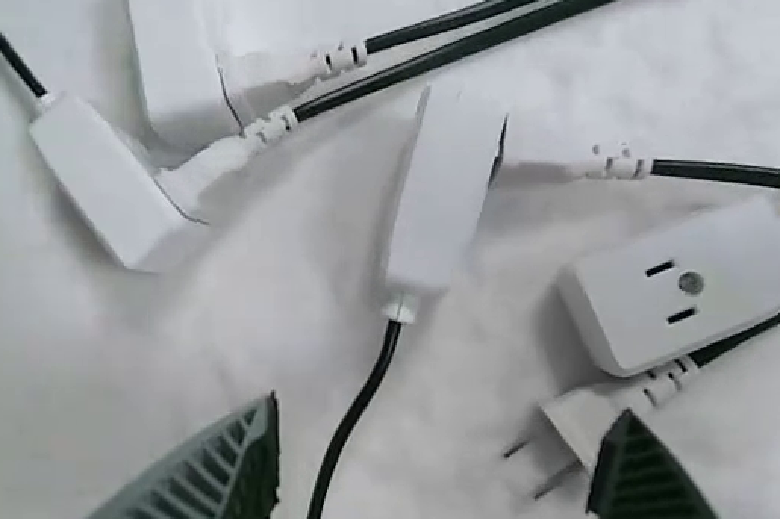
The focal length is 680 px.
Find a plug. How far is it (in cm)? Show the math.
Pixel: (653, 298)
Endpoints: (668, 227), (713, 341)
Size in the image = sqrt((713 - 668)**2 + (341 - 227)**2) = 123 px
Real size ~ 2.9 cm
Distance = focal length * real size / size in the image = 680 * 2.9 / 123 = 16.0 cm
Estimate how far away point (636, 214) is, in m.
0.184
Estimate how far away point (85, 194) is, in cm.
17.7
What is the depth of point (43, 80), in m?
0.212
